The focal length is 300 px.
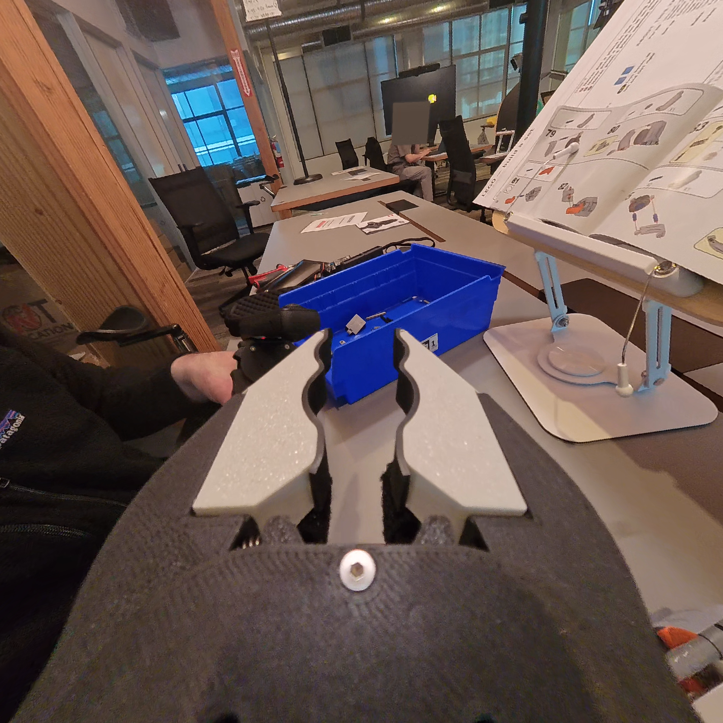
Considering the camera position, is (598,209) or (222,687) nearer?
(222,687)

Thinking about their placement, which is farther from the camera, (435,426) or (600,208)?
(600,208)

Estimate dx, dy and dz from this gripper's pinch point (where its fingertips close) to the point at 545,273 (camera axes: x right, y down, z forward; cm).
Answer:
(23.4, -9.8, 23.5)

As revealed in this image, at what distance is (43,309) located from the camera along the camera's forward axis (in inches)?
84.67

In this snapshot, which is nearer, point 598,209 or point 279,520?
point 279,520

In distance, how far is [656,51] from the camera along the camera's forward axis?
0.297 m

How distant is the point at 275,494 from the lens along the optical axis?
6.5cm

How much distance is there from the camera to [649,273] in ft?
0.707

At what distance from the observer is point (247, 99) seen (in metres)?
3.925

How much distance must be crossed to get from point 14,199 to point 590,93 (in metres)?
0.838

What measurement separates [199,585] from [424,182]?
4327 mm

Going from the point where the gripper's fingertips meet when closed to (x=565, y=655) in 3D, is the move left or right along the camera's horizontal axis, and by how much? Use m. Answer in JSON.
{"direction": "right", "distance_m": 0.027}

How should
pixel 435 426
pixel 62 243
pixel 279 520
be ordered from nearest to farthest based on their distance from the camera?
pixel 279 520
pixel 435 426
pixel 62 243

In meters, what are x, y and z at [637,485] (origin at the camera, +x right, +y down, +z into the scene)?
(0.243, 0.109, 0.267)

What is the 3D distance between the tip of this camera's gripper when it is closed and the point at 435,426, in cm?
8.0

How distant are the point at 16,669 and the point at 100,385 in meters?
0.288

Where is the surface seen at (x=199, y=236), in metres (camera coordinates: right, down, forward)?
(-1.220, -0.937, 2.278)

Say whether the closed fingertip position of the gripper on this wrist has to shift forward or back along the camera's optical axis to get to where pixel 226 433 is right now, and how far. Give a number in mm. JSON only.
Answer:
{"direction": "back", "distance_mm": 73}

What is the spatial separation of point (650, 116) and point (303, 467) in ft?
1.317

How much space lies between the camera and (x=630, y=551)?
0.759 ft

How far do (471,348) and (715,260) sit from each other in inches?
11.07

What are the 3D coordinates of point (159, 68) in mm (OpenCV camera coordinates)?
(-3072, -4443, 4603)

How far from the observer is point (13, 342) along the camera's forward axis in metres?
0.324

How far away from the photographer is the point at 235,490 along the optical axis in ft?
0.214

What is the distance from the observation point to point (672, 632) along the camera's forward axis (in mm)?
132

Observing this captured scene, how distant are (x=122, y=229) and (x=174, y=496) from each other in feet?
2.360

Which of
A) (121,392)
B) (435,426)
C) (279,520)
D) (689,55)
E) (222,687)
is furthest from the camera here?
(121,392)
